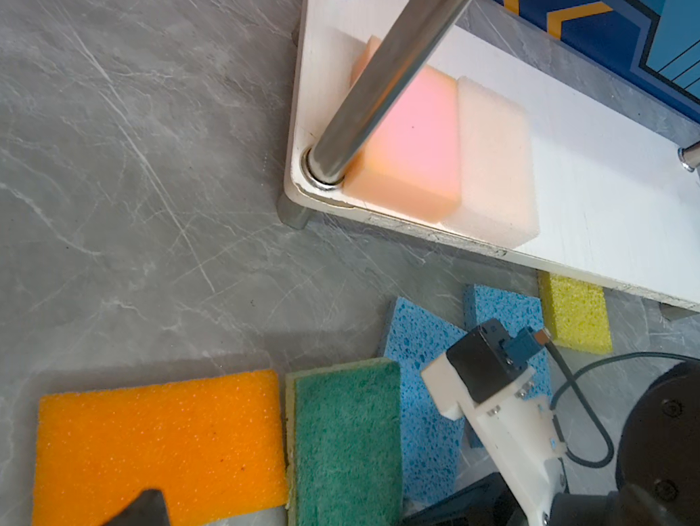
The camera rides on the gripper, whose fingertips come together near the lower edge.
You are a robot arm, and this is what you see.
teleop check: sideways distance from claw to the blue sponge at (420, 336) in mm?
=> 24 millimeters to the right.
How far is the pink sponge at (403, 175) from the fingertips, broken down into sideways, up-down and forward-back in mm?
=> 9 millimeters to the right, 4 millimeters up, 204 millimeters forward.
Relative to the gripper, how far over to the left or right is the green sponge at (339, 401) in mm?
=> 30 millimeters to the left.
Which way should I jog the tool to line it up with the orange sponge at (190, 438), left or right?
=> Left.
How far to go forward till I'm level with the green sponge at (339, 401) in mm?
=> 150 millimeters.
If we only count the gripper's forward direction, how far is the blue sponge at (420, 336) from the fingertips in mm?
=> 216 millimeters.
